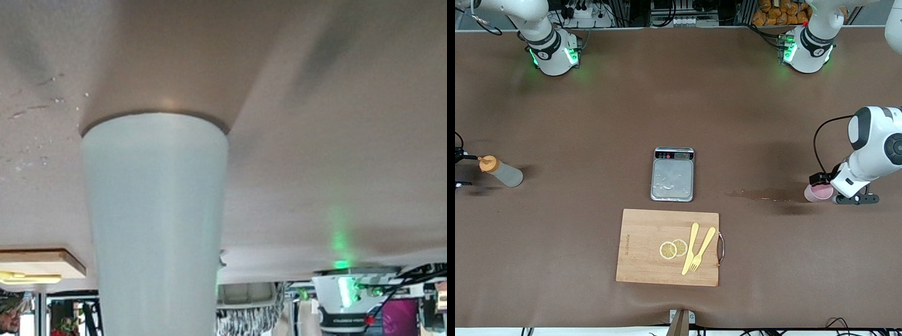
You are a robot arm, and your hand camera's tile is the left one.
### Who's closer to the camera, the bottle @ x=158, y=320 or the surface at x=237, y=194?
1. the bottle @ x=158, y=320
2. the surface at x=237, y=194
1.

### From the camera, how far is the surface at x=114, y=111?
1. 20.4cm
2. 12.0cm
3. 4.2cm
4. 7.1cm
1.

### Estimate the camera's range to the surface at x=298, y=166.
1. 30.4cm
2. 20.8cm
1.

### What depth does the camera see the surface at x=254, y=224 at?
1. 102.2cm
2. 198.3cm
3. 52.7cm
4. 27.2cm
3.

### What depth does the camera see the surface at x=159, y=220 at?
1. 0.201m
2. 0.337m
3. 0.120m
1.

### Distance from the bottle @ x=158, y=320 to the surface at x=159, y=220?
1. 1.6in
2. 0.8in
1.

